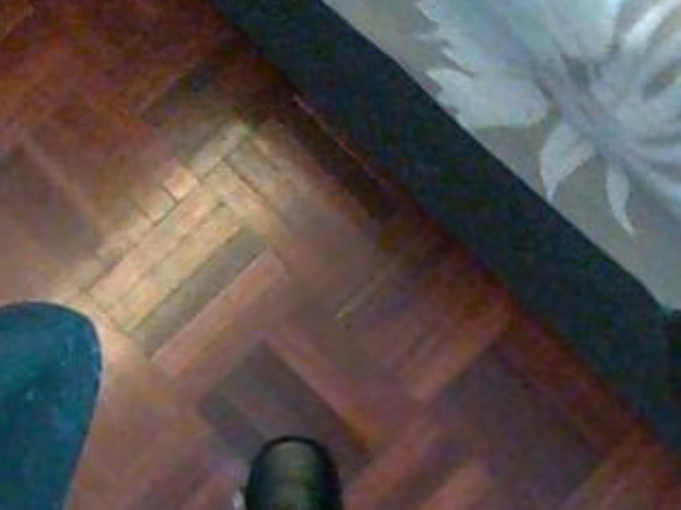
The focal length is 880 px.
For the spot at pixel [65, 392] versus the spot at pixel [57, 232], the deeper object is the spot at pixel [57, 232].
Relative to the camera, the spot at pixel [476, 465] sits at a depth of 67 cm.
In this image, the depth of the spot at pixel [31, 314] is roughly 9 cm.
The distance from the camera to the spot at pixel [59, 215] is 71 cm.
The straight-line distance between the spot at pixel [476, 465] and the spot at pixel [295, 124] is 31 cm.
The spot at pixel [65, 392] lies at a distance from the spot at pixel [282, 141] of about 63 cm.
